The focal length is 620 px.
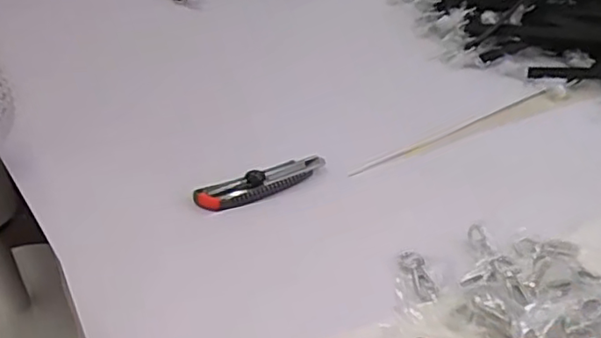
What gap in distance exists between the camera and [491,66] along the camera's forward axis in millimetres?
899

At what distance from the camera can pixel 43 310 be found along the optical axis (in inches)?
33.37

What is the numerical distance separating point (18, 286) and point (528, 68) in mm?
783

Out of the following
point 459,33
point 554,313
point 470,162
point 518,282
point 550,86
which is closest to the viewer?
point 554,313

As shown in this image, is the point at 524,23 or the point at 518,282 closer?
the point at 518,282

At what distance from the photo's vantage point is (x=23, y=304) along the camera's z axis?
0.859 meters

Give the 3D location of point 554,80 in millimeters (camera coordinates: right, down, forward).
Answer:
(341, -119, 862)

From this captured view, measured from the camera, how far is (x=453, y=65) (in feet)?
3.051

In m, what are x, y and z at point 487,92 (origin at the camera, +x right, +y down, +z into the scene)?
(0.265, -0.108, 0.905)

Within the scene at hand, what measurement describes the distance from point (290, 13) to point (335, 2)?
99 millimetres

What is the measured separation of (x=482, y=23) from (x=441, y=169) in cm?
35.3

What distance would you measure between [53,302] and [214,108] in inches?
23.26

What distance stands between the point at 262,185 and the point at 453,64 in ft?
1.385

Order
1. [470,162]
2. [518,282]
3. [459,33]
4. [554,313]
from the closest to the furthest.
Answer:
[554,313], [518,282], [470,162], [459,33]

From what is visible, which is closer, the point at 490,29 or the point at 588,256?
the point at 588,256

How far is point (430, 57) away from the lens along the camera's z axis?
0.969 metres

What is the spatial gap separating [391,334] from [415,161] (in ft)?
0.838

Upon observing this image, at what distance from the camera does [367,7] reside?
114.3cm

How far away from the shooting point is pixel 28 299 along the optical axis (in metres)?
0.856

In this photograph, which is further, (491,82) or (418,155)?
(491,82)

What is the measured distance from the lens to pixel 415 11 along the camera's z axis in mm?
1055

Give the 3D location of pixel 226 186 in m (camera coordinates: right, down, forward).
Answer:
(-0.078, 0.019, 0.652)

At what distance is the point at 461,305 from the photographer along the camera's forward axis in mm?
528
